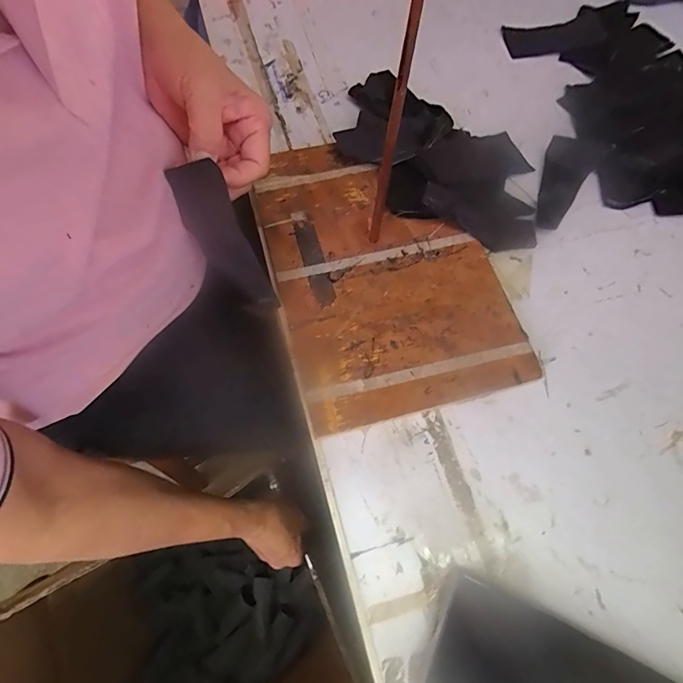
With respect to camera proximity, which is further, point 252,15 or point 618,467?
point 252,15

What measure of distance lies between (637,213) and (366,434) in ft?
1.110

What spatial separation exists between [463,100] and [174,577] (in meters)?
0.912

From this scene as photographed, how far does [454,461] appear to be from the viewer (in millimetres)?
288

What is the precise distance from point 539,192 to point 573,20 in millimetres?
334

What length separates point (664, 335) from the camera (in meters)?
0.331

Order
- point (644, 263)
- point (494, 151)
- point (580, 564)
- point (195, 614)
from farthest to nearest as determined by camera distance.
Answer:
point (195, 614) → point (494, 151) → point (644, 263) → point (580, 564)

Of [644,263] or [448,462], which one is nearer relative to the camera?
[448,462]

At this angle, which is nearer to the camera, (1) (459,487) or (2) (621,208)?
(1) (459,487)

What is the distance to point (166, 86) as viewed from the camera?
0.267 metres

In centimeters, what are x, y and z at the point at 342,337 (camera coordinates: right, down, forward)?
(0.1, -0.3, 31.1)

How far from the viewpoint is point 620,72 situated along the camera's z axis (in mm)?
465

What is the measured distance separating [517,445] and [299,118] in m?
0.381

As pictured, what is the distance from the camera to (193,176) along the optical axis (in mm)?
275

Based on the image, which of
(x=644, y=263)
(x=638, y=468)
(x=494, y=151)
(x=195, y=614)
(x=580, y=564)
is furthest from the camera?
(x=195, y=614)

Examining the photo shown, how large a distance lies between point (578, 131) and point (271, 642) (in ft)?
2.741

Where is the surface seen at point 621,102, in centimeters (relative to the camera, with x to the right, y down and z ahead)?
(30.9, -26.4, 44.6)

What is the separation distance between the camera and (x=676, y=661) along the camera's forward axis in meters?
0.245

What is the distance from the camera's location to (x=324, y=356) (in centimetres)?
30.7

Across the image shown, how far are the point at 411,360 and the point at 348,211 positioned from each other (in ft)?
0.493

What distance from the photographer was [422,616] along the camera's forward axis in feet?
0.820

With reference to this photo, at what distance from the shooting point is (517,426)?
0.988 ft

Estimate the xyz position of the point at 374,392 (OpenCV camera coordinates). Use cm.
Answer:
(2.4, 3.7, 29.4)
